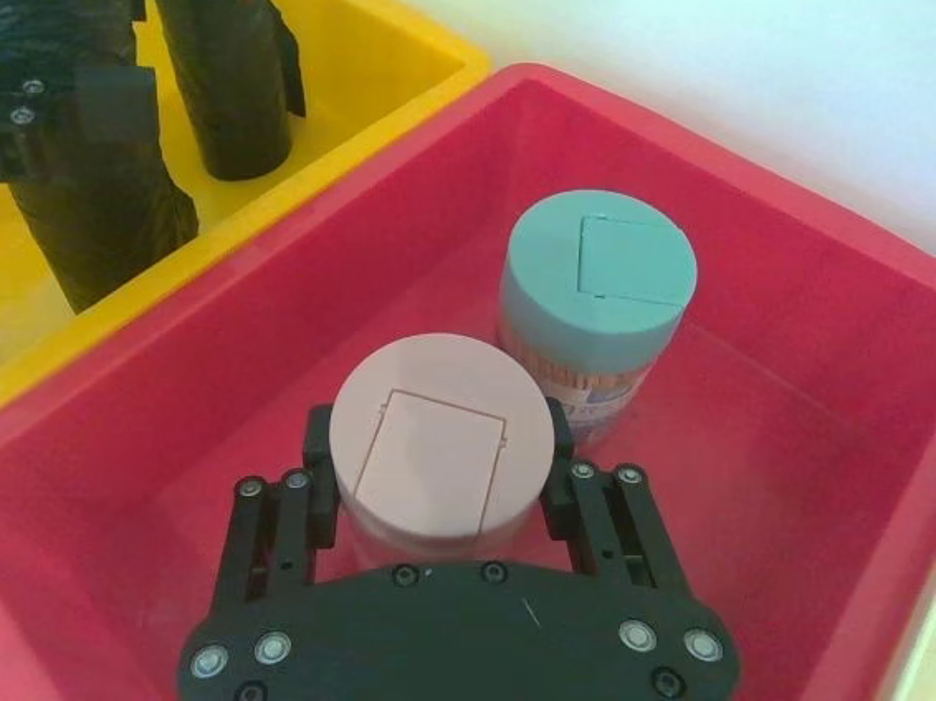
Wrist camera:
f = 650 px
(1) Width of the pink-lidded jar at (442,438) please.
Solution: 0.05 metres.
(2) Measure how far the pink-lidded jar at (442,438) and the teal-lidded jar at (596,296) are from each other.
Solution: 0.05 metres.
